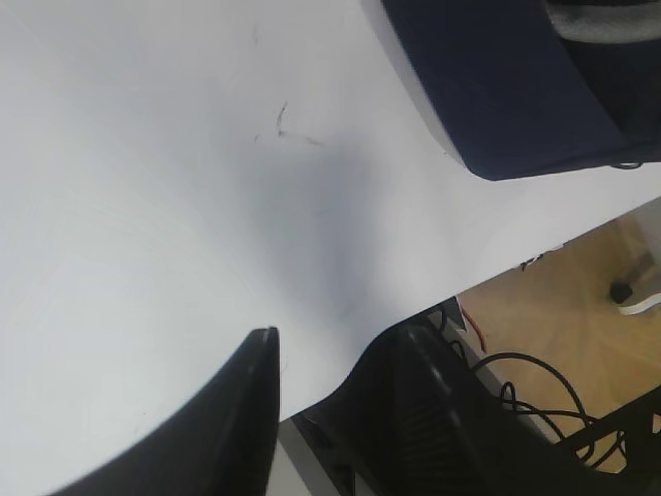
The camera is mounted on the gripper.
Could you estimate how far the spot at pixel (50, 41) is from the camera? 0.273 m
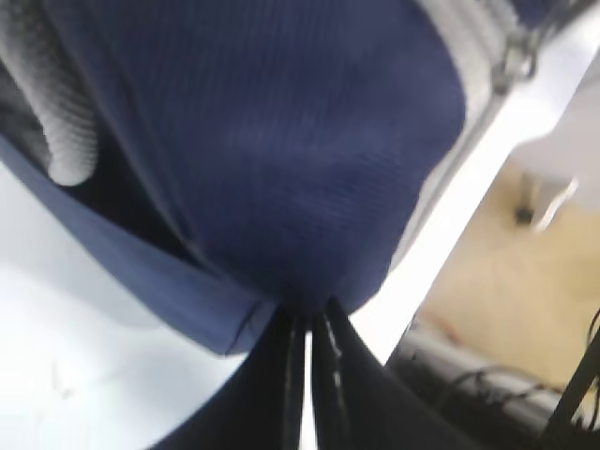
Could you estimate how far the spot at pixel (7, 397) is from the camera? 0.228 m
